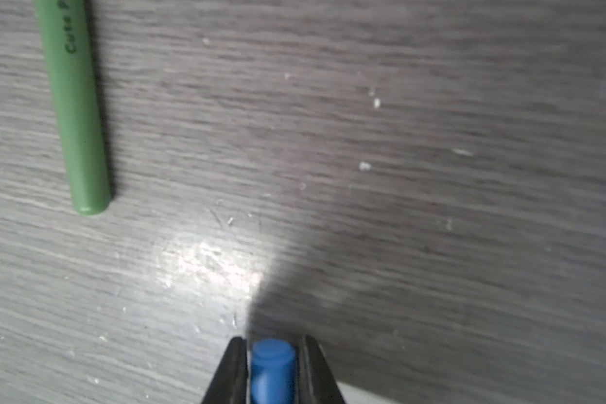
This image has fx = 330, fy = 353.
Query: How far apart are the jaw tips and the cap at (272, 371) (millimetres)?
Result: 11 millimetres in a straight line.
